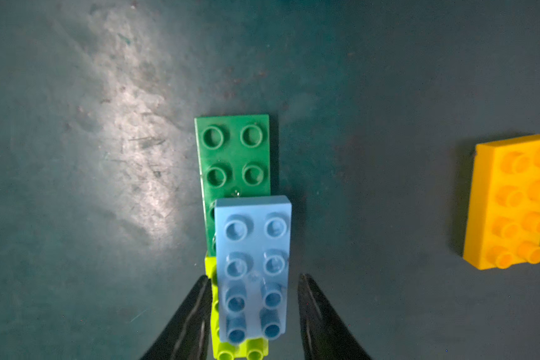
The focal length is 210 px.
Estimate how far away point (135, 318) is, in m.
0.13
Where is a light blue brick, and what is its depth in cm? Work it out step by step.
Location: (252, 221)
Edge pixels: (252, 197), (258, 337)
Span in the image = sqrt((258 - 252)**2 + (337 - 197)**2) = 140 px
True span ~ 6.3 cm
Distance from the camera = focal length * true span / span in the image = 210 * 6.3 / 140 = 9.4 cm
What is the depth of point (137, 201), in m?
0.11
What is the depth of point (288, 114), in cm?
10.5
